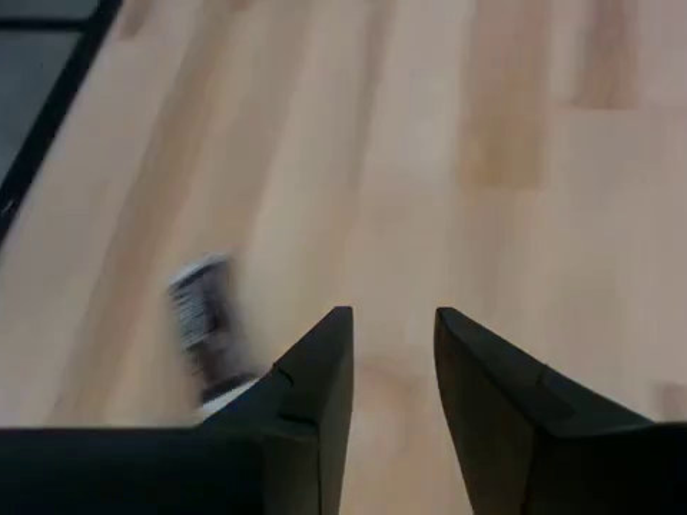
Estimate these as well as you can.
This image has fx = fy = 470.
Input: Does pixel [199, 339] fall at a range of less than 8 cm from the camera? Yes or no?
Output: no
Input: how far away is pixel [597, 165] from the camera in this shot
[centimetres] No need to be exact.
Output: 21 cm
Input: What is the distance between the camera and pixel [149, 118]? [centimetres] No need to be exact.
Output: 27 cm
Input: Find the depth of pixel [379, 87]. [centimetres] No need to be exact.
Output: 25 cm
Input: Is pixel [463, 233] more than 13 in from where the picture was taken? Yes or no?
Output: no
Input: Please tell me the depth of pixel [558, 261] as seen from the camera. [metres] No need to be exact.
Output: 0.20 m
